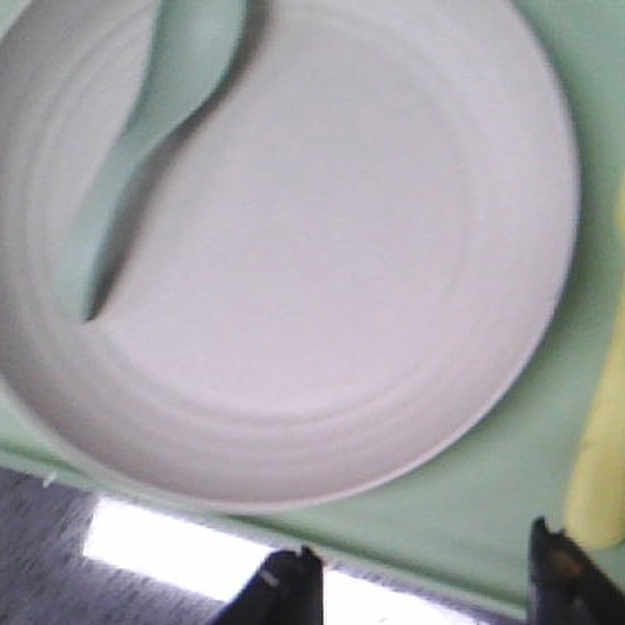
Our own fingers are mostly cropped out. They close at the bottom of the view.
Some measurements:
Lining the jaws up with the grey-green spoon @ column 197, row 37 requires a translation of 0.086 meters to the left and 0.083 meters up.
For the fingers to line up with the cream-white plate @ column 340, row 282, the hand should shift 0.028 meters to the left.
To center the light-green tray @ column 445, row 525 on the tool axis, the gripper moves 0.010 meters to the right and 0.079 meters down.
